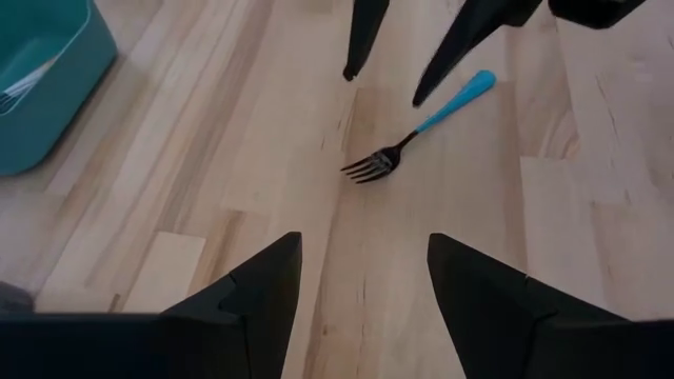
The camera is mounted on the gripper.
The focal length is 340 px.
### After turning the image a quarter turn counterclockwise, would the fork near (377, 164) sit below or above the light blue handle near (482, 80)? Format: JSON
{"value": "below"}

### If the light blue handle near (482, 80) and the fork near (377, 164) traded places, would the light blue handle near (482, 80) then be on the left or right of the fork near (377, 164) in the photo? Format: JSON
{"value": "left"}

